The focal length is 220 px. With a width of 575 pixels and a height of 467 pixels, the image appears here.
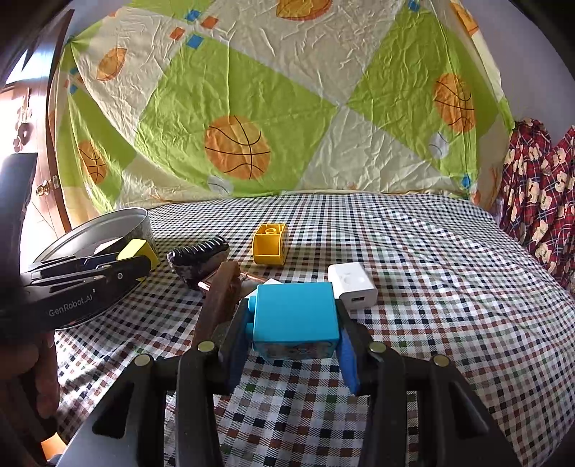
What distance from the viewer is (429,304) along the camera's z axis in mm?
181

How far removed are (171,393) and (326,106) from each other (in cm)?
52.5

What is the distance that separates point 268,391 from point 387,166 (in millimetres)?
496

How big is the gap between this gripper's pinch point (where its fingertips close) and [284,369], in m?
0.053

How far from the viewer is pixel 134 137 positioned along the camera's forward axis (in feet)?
1.444

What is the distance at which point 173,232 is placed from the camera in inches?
15.16

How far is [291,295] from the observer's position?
106mm

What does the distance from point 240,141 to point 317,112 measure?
0.182 m

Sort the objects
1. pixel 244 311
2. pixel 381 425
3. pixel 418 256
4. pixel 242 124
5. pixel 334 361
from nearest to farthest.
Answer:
pixel 381 425 < pixel 244 311 < pixel 334 361 < pixel 418 256 < pixel 242 124

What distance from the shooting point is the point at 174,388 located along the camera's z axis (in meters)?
0.063

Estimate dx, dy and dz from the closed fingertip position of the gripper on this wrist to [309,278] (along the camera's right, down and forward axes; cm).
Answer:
(2.1, -0.3, 11.0)

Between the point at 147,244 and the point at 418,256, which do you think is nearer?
the point at 147,244

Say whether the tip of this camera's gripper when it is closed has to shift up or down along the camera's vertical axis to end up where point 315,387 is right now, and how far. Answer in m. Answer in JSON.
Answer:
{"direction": "down", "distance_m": 0.058}

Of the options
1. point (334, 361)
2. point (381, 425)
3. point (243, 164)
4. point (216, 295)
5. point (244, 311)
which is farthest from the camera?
point (243, 164)

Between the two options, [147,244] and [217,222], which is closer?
[147,244]

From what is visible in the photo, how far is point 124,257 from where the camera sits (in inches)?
6.18

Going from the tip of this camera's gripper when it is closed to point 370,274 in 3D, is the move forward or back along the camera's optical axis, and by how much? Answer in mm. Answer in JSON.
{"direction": "forward", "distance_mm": 107}

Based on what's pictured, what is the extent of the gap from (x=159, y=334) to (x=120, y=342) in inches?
1.87

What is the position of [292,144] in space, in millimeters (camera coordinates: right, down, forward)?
(5, -226, 450)

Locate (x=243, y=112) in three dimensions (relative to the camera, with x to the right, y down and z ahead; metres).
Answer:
(-0.101, -0.297, 0.413)

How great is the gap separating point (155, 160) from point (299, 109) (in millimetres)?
396

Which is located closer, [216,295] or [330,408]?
[330,408]

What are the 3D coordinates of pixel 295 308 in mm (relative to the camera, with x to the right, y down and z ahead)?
(2, 29, 100)

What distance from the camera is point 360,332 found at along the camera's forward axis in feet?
0.281

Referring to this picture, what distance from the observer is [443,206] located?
385mm

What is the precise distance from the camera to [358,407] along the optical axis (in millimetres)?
108

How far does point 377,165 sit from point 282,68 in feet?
1.017
